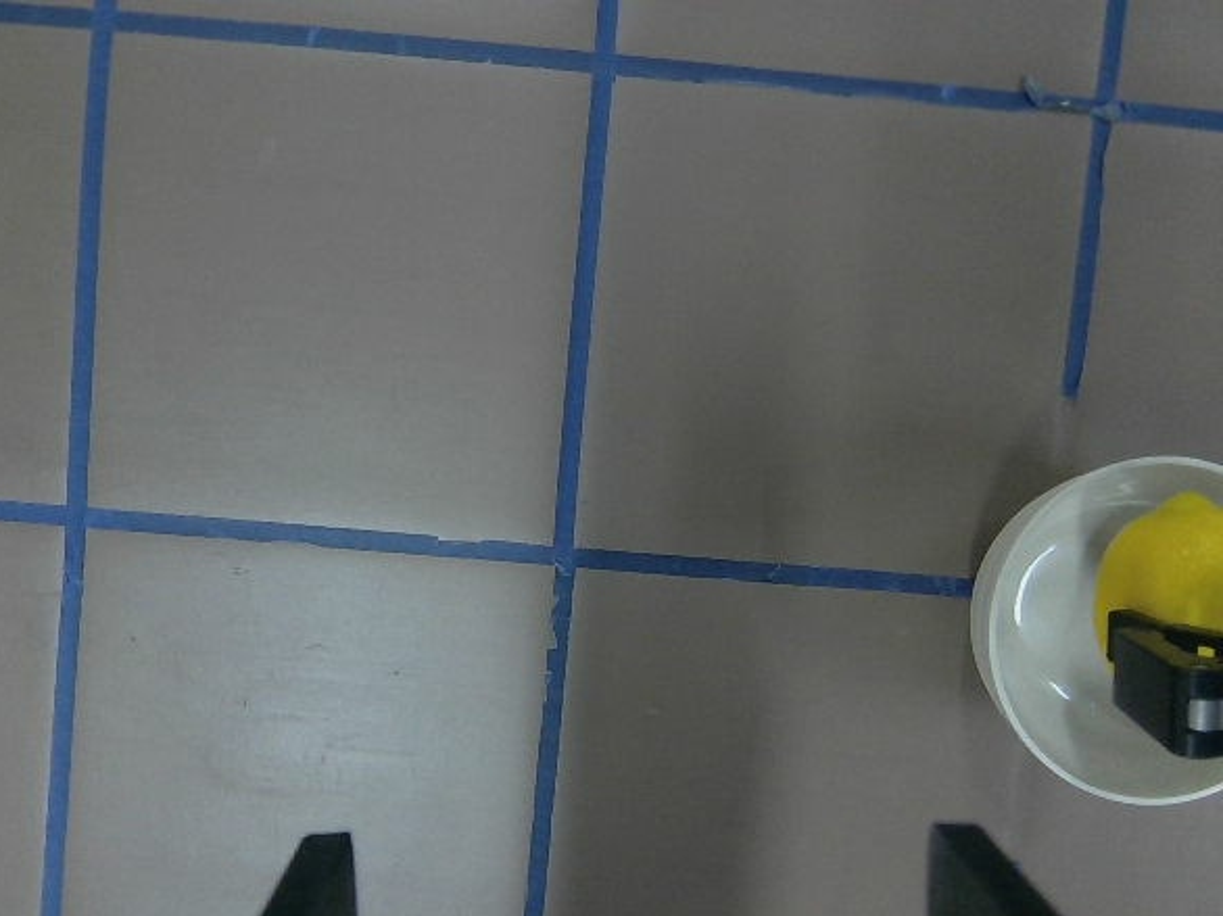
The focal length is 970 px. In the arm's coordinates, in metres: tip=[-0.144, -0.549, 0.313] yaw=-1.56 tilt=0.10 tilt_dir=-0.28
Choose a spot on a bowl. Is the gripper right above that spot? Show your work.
Bowl: at (1044, 668)
Spot straight below the gripper: (573, 611)
Error right in the picture ~ 0.233 m
Error up in the picture ~ -0.034 m
Picture right, in the arm's axes = (cos(yaw), sin(yaw)) = (cos(-1.56), sin(-1.56)) = (0.011, -1.000)
Picture up, in the arm's axes = (-sin(yaw), cos(yaw)) = (1.000, 0.011)
Move = error right * picture right + error up * picture up = 0.233 * (0.011, -1.000) + (-0.034) * (1.000, 0.011) = (-0.031, -0.233) m
New position = tip + move = (-0.144, -0.549) + (-0.031, -0.233) = (-0.175, -0.782) m
Length of the move = sqrt((-0.031)**2 + (-0.233)**2) = 0.235 m
Lined up (within 0.02 m)? 0.235 >= 0.02, so no
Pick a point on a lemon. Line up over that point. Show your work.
Lemon: at (1161, 572)
Spot straight below the gripper: (573, 611)
Error right in the picture ~ 0.234 m
Error up in the picture ~ 0.021 m
Picture right, in the arm's axes = (cos(yaw), sin(yaw)) = (cos(-1.56), sin(-1.56)) = (0.011, -1.000)
Picture up, in the arm's axes = (-sin(yaw), cos(yaw)) = (1.000, 0.011)
Move = error right * picture right + error up * picture up = 0.234 * (0.011, -1.000) + 0.021 * (1.000, 0.011) = (0.024, -0.234) m
New position = tip + move = (-0.144, -0.549) + (0.024, -0.234) = (-0.120, -0.783) m
Length of the move = sqrt(0.024**2 + (-0.234)**2) = 0.235 m
Already lined up (within 0.02 m)? 0.235 >= 0.02, so no
